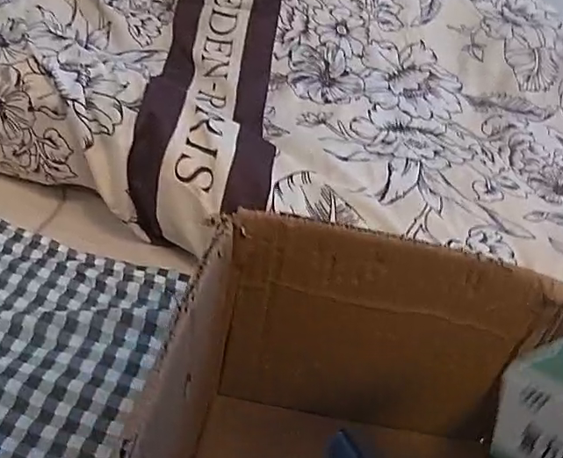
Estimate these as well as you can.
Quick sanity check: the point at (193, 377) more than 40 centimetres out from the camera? no
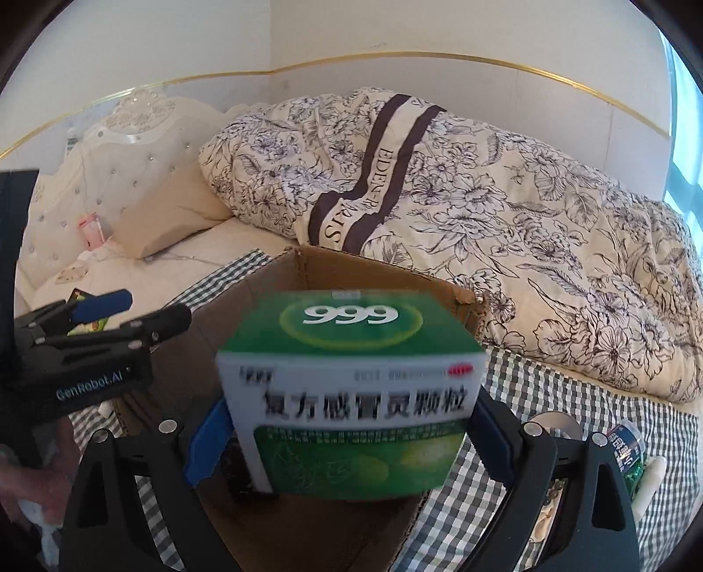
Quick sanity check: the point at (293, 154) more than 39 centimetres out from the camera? yes
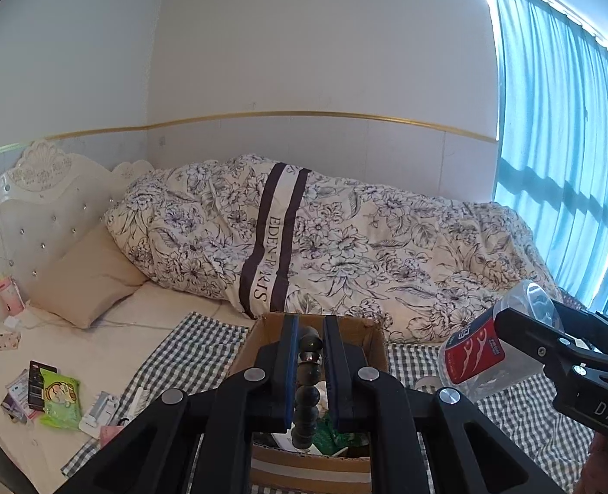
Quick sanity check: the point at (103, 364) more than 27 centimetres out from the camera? yes
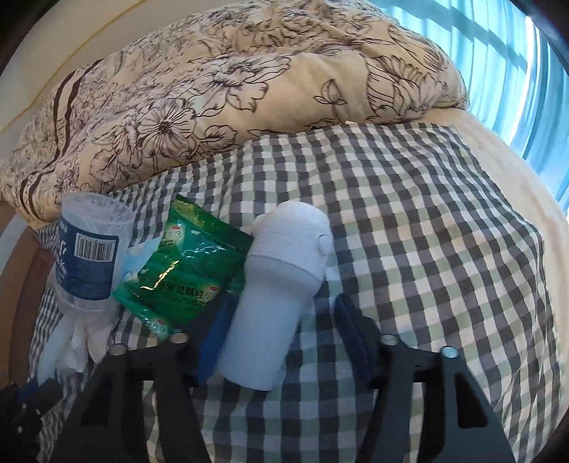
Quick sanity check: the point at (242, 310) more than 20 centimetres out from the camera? no
